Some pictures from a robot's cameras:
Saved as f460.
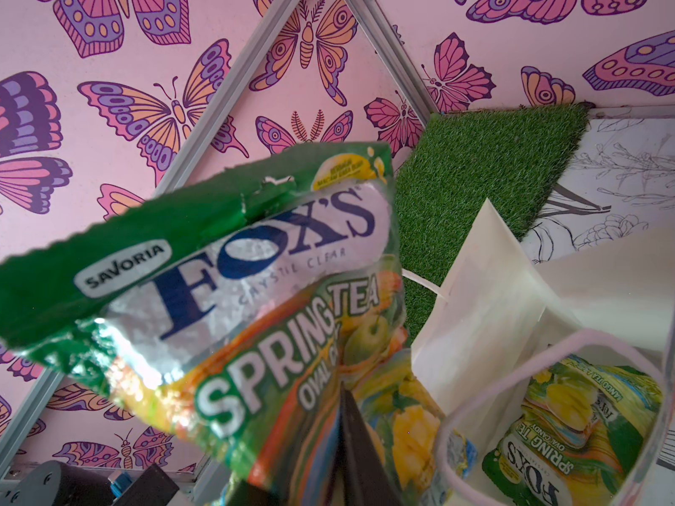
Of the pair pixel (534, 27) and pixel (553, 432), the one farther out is pixel (534, 27).
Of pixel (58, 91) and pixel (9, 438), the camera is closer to pixel (58, 91).
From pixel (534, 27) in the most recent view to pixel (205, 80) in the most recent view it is 19.5 in.
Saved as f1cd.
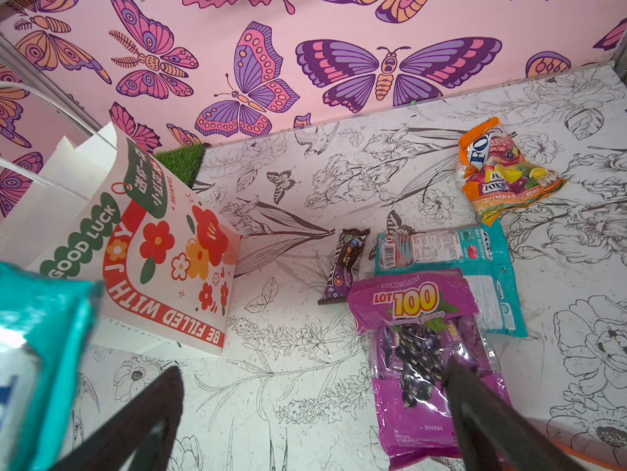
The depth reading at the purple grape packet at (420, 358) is 10.3 in.
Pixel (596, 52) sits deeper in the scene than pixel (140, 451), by 15.4 in.
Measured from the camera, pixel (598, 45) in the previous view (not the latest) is 16.0 in away.
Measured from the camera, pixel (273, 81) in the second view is 23.0 in away.
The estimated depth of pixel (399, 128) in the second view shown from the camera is 20.9 in.
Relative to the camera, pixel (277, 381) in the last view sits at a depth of 14.6 in.
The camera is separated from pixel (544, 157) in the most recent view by 15.9 in.
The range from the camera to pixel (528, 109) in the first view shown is 20.2 in.
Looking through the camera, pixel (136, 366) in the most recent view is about 17.9 in away.
